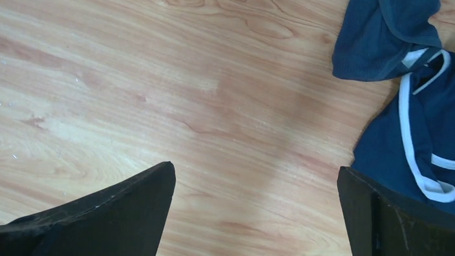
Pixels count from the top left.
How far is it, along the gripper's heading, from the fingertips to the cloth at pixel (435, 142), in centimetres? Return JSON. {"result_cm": 7.5}
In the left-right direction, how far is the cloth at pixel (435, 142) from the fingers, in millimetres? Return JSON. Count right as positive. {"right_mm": 160}
